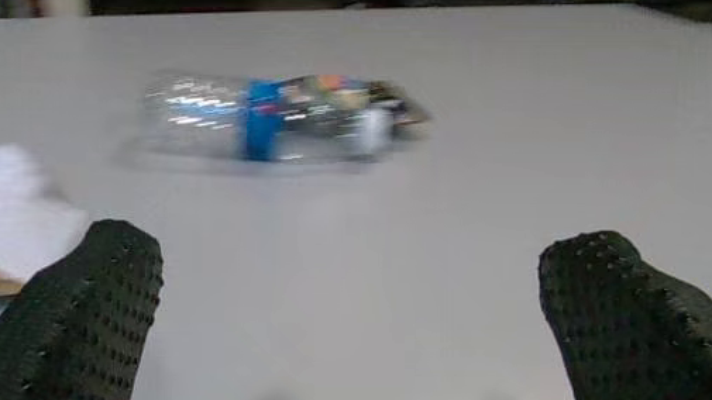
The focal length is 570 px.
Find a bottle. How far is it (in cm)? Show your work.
Position in the image: (219, 117)
Edges: (142, 114), (392, 122)
Size in pixels = √((392 − 142)² + (122 − 114)²) = 250 px
True size ≈ 15.4 cm
Distance from the camera = focal length × true size / size in pixels = 570 × 15.4 / 250 = 35.1 cm
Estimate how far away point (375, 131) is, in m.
0.350
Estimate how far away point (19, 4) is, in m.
1.011
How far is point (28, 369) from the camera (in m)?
0.060
